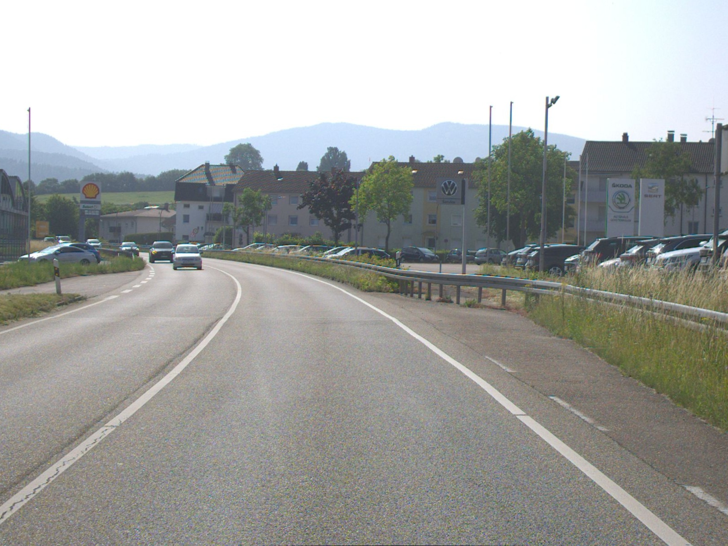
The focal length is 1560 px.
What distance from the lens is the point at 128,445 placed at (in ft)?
39.5

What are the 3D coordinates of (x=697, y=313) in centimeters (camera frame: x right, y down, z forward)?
(412, 50, 1923)

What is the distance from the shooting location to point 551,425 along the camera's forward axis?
13.7 meters

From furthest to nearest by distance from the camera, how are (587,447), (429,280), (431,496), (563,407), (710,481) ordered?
(429,280), (563,407), (587,447), (710,481), (431,496)

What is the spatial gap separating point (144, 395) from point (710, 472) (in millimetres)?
7006

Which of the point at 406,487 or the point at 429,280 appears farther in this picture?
the point at 429,280

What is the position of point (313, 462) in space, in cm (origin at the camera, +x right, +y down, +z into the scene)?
(-36, 135, 1120)

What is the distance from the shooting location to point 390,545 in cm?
805

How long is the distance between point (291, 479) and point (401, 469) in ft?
2.87

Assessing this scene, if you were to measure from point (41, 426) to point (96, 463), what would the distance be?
262 cm

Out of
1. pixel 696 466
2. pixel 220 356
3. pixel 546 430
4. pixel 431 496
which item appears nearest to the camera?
pixel 431 496

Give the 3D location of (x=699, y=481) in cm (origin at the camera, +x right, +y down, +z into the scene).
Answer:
(226, 139, 1047)

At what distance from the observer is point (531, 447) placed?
12083 millimetres

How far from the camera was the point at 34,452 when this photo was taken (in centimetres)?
1158

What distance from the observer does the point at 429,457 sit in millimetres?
11530

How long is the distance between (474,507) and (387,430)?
12.5 ft

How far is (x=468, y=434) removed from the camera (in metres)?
12.9

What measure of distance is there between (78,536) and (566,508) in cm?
288

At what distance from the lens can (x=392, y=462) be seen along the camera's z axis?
11285 millimetres

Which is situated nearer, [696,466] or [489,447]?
[696,466]

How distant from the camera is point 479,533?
8.46 metres

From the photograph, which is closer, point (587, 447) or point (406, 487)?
point (406, 487)

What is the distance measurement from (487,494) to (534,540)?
1.63 m
